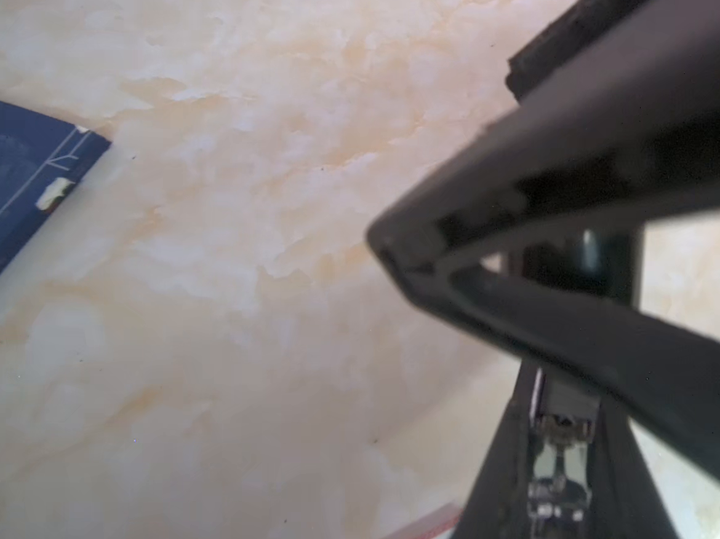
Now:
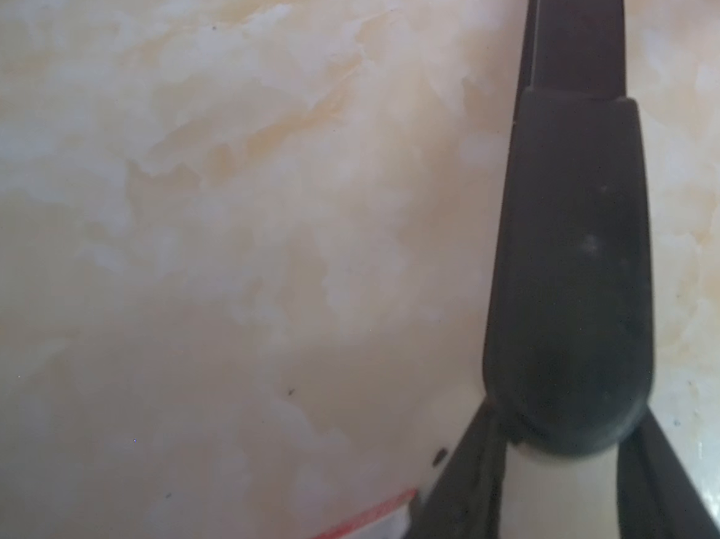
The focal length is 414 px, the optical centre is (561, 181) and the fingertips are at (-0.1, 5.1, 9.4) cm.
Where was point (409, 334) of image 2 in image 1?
[459, 396]
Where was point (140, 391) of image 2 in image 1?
[265, 442]
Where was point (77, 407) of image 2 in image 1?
[218, 454]
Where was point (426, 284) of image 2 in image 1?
[471, 359]
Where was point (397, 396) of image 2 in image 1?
[450, 442]
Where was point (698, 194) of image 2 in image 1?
[660, 295]
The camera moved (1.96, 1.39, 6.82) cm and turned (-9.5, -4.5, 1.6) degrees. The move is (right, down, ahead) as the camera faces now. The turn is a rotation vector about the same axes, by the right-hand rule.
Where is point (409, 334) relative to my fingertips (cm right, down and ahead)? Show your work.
Match in image 1: (459, 396)
Lens distortion: small
With the camera's turn undone = (459, 396) rotated by (9.5, 4.5, -1.6) degrees = (503, 315)
Shift in x = 503 - 409 = 94 px
Pixels from centre = 503 - 561 = -58 px
Depth = (focal length × move right - pixels from centre × move ahead) / shift = (414 × 1.96 - (-58) × 6.82) / 94 = (811.44 - (-395.56)) / 94 = 1207 / 94 = 12.8 cm
Right of the camera ≈ -4.7 cm
Down from the camera ≈ 4.5 cm
Offset = (right, down, depth) - fingertips = (-4.7, 4.5, 12.8) - (-0.1, 5.1, 9.4) = (-4.6, -0.6, 3.4) cm
Is that point where the fingertips would close? no
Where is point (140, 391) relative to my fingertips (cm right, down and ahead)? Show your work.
Match in image 1: (265, 442)
Lens distortion: small
With the camera's turn undone = (265, 442) rotated by (9.5, 4.5, -1.6) degrees = (338, 351)
Shift in x = 338 - 140 = 198 px
Pixels from centre = 338 - 561 = -223 px
Depth = (focal length × move right - pixels from centre × move ahead) / shift = (414 × 1.96 - (-223) × 6.82) / 198 = (811.44 - (-1520.86)) / 198 = 2332.3 / 198 = 11.8 cm
Right of the camera ≈ -12.1 cm
Down from the camera ≈ 5.6 cm
Offset = (right, down, depth) - fingertips = (-12.1, 5.6, 11.8) - (-0.1, 5.1, 9.4) = (-12.0, 0.5, 2.4) cm
Is that point where the fingertips would close? no
